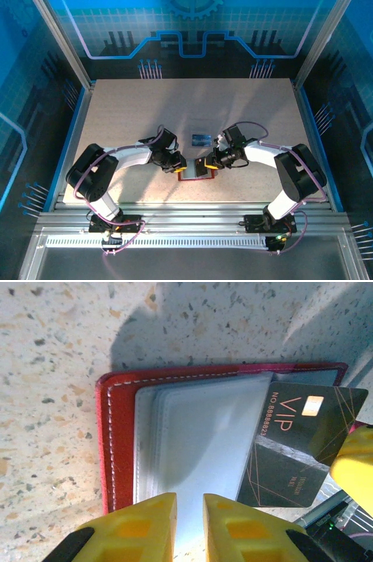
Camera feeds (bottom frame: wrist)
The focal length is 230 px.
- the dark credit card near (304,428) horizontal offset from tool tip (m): right 0.062
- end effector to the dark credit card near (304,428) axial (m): 0.042
